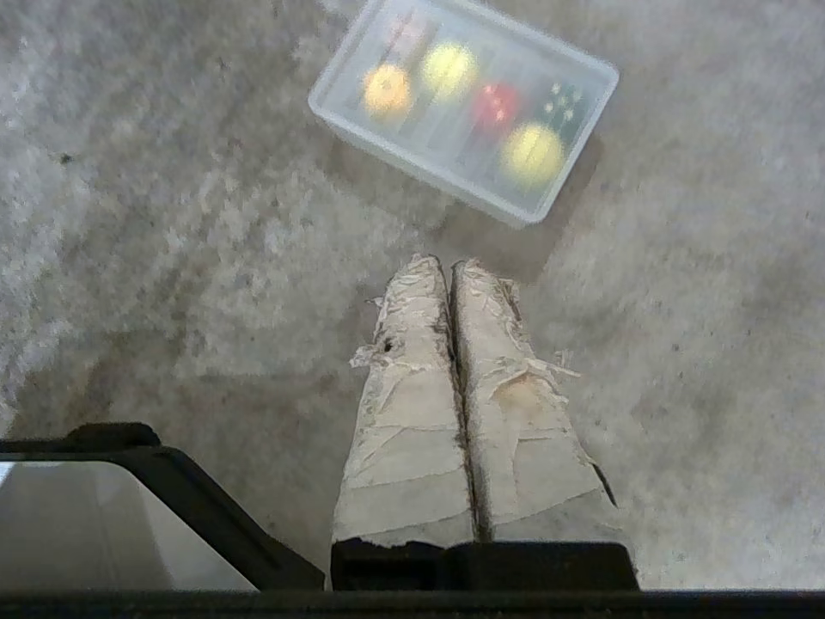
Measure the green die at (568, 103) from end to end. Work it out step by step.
Actual size ≈ 5.1 cm
Opposite edges: (551, 128), (579, 88)
Apparent size = √((579 − 551)² + (128 − 88)²) = 49 px
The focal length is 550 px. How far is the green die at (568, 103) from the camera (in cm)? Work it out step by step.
Distance from the camera = focal length × actual size ÷ apparent size = 550 × 5.1 ÷ 49 = 57.2 cm
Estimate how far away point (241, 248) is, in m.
0.63
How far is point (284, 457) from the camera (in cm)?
60.6
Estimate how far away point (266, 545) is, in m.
0.42
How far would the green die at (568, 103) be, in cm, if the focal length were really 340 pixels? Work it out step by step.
Distance from the camera = focal length × actual size ÷ apparent size = 340 × 5.1 ÷ 49 = 35.4 cm
